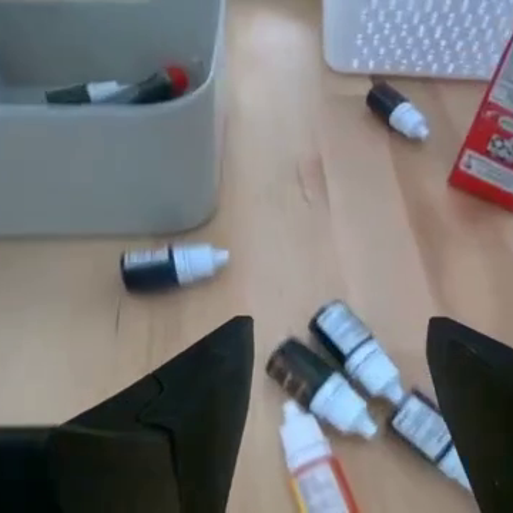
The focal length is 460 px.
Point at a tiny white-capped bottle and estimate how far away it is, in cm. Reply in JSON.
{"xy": [321, 489], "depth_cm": 15.3}
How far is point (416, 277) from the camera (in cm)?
22.6
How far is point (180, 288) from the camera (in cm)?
21.6
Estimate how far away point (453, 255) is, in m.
0.236
